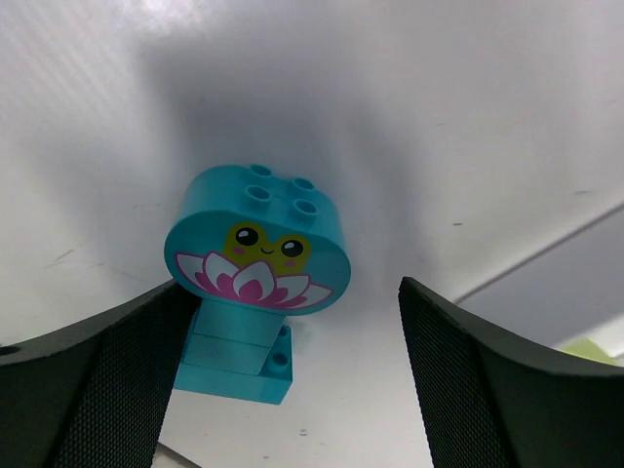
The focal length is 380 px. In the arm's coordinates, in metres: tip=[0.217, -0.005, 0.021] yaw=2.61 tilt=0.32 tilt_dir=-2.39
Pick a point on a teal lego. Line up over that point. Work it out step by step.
Teal lego: at (256, 253)
Spot straight below the gripper: (295, 281)
Error right in the image ≈ -0.012 m
Error up in the image ≈ 0.029 m
Image right, in the arm's axes = (cos(yaw), sin(yaw)) = (cos(2.61), sin(2.61)) = (-0.862, 0.507)
Image up, in the arm's axes = (-sin(yaw), cos(yaw)) = (-0.507, -0.862)
Move = error right × image right + error up × image up = -0.012 × (-0.862, 0.507) + 0.029 × (-0.507, -0.862) = (-0.004, -0.031) m
New position = tip + move = (0.217, -0.005) + (-0.004, -0.031) = (0.213, -0.036) m
Distance to move = √((-0.004)² + (-0.031)²) = 0.031 m
Lined up already (within 0.02 m)? 0.031 ≥ 0.02, so no
